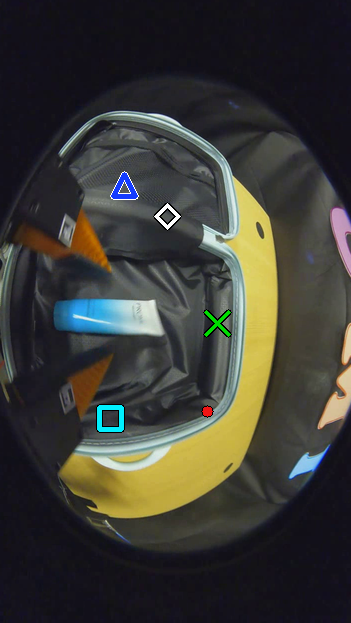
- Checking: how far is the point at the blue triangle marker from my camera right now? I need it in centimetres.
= 14.7
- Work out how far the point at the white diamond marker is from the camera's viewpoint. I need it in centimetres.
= 13.6
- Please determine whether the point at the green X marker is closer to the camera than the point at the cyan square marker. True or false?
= false
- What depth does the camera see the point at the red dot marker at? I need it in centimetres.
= 18.4
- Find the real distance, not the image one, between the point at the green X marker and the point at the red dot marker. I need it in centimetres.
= 12.3
